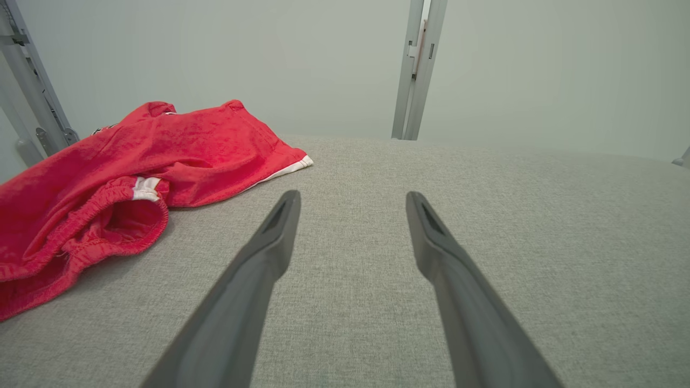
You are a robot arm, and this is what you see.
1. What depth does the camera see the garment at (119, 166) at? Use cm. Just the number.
22.7
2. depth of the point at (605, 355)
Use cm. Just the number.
17.1
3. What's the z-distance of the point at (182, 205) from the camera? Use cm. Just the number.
26.4
